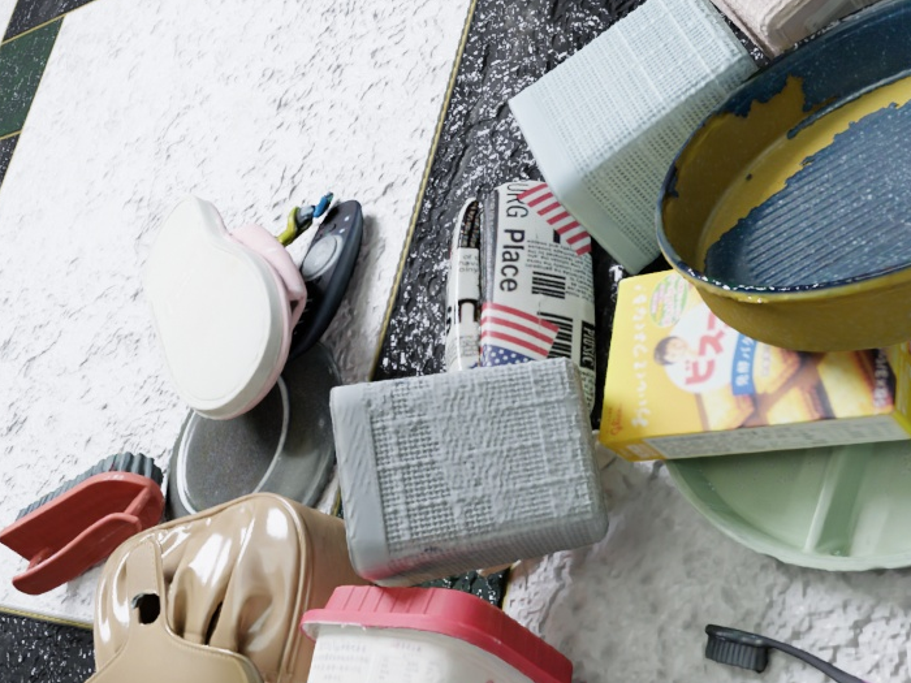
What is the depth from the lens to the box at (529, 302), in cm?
67.2
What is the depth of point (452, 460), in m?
0.52
